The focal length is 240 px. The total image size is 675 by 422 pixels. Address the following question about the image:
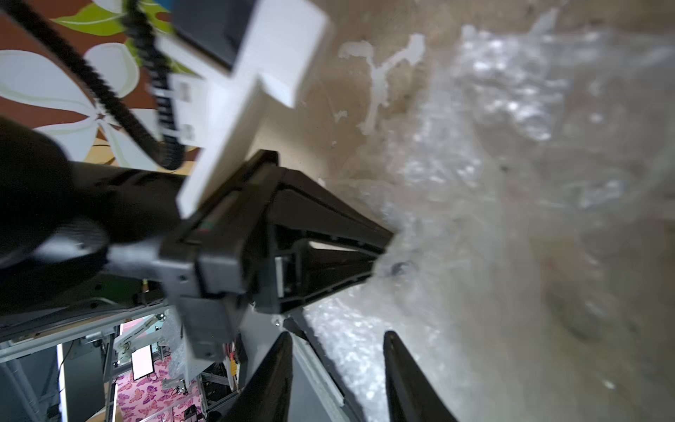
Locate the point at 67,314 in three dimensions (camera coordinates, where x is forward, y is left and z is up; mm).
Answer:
(255, 290, -105)

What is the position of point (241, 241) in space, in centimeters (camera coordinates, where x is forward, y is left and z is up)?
(8.9, 3.5, -1.1)

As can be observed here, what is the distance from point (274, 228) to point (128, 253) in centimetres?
7.1

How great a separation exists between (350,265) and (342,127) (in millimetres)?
96

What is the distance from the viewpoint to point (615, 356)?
0.266 ft

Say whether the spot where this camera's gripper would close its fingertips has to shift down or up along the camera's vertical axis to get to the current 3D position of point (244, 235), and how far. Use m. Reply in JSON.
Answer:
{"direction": "up", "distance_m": 0.042}

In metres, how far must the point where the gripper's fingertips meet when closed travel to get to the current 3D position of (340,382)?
0.175

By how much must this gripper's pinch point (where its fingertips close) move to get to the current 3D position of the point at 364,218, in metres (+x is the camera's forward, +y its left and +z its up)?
(0.034, -0.015, 0.046)

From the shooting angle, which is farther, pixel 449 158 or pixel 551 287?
pixel 449 158

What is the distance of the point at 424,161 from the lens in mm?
128

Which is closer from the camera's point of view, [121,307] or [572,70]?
[572,70]

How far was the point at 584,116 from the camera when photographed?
0.079 m

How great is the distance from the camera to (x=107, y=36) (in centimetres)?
43.7

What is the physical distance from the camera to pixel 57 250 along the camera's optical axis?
10.6 cm

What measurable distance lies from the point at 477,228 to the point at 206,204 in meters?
0.125

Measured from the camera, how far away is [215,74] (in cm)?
8.1

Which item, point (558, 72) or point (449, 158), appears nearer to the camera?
point (558, 72)

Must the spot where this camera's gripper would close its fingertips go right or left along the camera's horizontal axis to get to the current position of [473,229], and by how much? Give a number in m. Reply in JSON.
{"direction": "right", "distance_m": 0.065}

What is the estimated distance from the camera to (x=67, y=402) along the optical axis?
0.679 meters

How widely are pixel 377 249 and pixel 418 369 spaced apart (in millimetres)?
59

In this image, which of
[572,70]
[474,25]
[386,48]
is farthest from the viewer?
[386,48]

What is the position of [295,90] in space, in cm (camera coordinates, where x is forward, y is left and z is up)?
(8.1, 1.4, 3.8)

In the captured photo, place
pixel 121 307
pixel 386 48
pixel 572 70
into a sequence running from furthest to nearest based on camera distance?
1. pixel 121 307
2. pixel 386 48
3. pixel 572 70

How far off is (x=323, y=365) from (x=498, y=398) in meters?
0.185

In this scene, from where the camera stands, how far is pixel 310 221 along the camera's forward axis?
0.112 meters

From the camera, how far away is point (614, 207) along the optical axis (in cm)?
7.7
